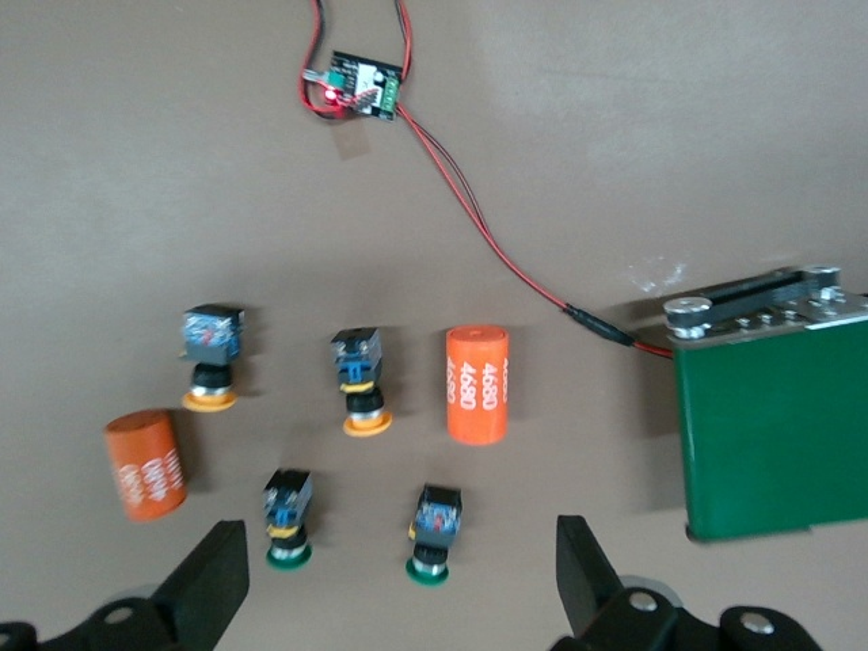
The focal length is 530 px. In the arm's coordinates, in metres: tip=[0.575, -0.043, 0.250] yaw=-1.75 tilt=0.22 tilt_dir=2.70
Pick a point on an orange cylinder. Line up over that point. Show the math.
Orange cylinder: pixel (478, 349)
Going straight down, the gripper lands at: (442, 315)
Offset right in the picture ≈ 0.027 m
Offset up in the picture ≈ -0.012 m
Picture right, in the arm's axes = (cos(yaw), sin(yaw)) = (cos(-1.75), sin(-1.75)) = (-0.178, -0.984)
Picture up, in the arm's axes = (-sin(yaw), cos(yaw)) = (0.984, -0.178)
Move = offset right · picture right + offset up · picture up = 0.027 · (-0.178, -0.984) + (-0.012) · (0.984, -0.178) = (-0.017, -0.024) m
New position = tip + move = (0.575, -0.043) + (-0.017, -0.024) = (0.558, -0.067) m
Distance to move = √((-0.017)² + (-0.024)²) = 0.029 m
Already lined up (within 0.02 m)? 0.029 ≥ 0.02, so no
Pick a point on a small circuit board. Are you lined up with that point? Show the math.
Small circuit board: pixel (360, 77)
Going straight down, the gripper lands at: (442, 315)
Offset right in the picture ≈ -0.053 m
Offset up in the picture ≈ 0.169 m
Picture right, in the arm's axes = (cos(yaw), sin(yaw)) = (cos(-1.75), sin(-1.75)) = (-0.178, -0.984)
Picture up, in the arm's axes = (-sin(yaw), cos(yaw)) = (0.984, -0.178)
Move = offset right · picture right + offset up · picture up = -0.053 · (-0.178, -0.984) + 0.169 · (0.984, -0.178) = (0.176, 0.022) m
New position = tip + move = (0.575, -0.043) + (0.176, 0.022) = (0.751, -0.021) m
Distance to move = √(0.176² + 0.022²) = 0.177 m
Lined up (within 0.02 m)? 0.177 ≥ 0.02, so no
